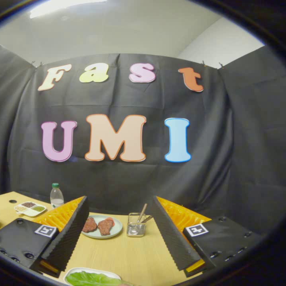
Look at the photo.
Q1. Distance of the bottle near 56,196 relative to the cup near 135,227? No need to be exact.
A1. 38 cm

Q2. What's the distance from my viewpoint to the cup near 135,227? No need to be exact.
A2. 44 cm

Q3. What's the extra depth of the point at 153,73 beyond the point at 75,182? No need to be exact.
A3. 13 cm

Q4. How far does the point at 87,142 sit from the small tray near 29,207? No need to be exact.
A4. 57 cm

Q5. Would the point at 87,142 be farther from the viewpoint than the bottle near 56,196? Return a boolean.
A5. True

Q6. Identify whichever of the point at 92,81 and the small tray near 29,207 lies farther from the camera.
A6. The point at 92,81

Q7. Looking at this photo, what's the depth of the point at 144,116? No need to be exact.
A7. 77 cm

